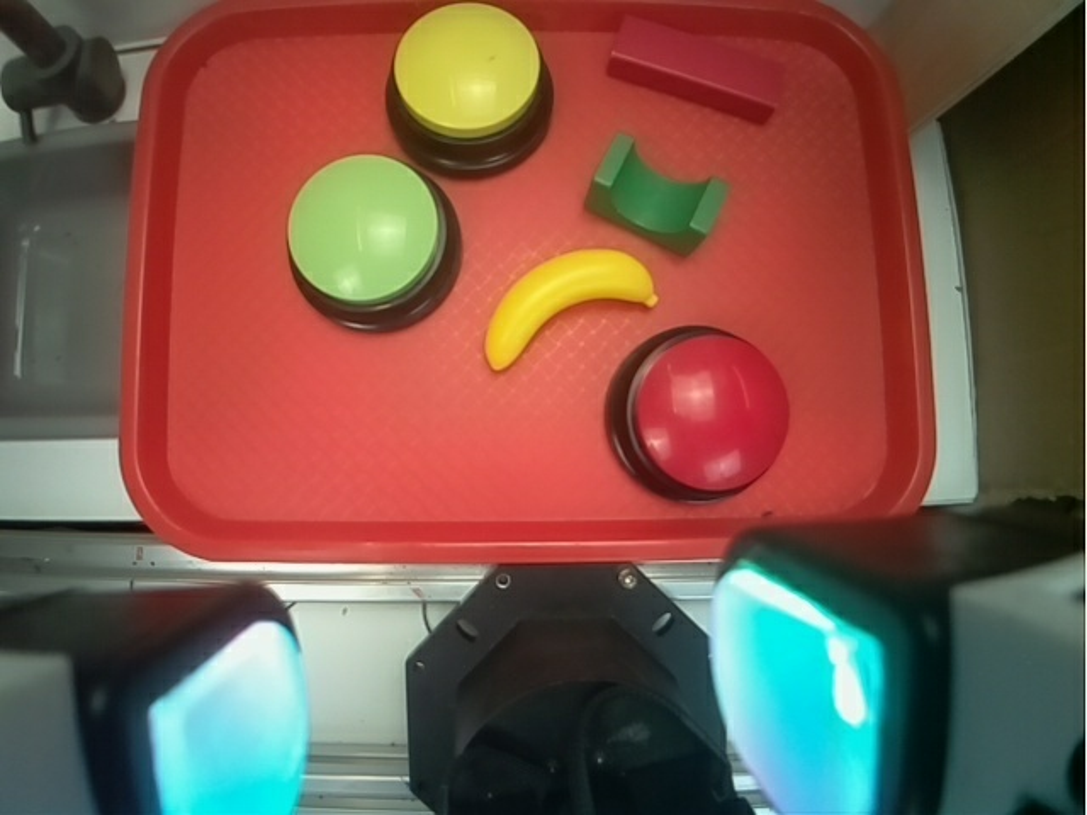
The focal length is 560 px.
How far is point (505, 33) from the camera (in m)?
0.262
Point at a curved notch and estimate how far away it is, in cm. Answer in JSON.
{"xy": [658, 191], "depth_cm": 28.1}
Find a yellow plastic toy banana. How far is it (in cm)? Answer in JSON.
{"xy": [561, 301], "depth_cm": 27.1}
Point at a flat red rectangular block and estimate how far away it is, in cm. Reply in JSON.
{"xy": [697, 68], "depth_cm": 28.5}
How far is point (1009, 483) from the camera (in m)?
0.276
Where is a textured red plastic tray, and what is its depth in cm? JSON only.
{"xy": [221, 459], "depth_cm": 28.0}
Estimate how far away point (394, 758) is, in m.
0.276
